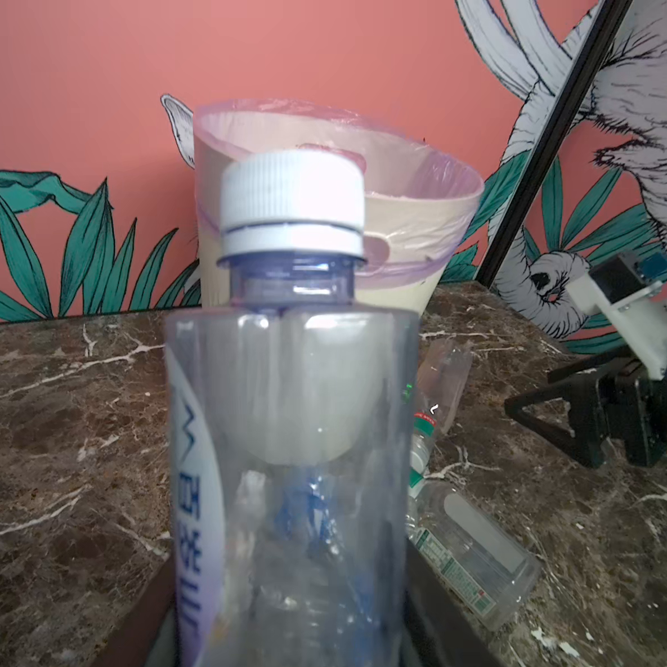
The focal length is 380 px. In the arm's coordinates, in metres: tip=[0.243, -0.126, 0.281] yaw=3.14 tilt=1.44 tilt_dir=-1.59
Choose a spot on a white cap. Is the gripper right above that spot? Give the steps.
White cap: pixel (291, 202)
Spot straight below the gripper: (287, 545)
Gap right in the image ~ -0.011 m
Gap up in the image ~ 0.015 m
Image right, in the arm's axes = (cos(yaw), sin(yaw)) = (cos(3.14), sin(3.14)) = (-1.000, 0.002)
Image up, in the arm's axes = (-sin(yaw), cos(yaw)) = (-0.002, -1.000)
Move = gap right * image right + gap up * image up = -0.011 * (-1.000, 0.002) + 0.015 * (-0.002, -1.000) = (0.011, -0.015) m
Target = tip + move = (0.243, -0.126) + (0.011, -0.015) = (0.254, -0.141) m
Length of the move = sqrt(0.011**2 + (-0.015)**2) = 0.019 m
Lined up (within 0.02 m)? 0.019 < 0.02, so yes
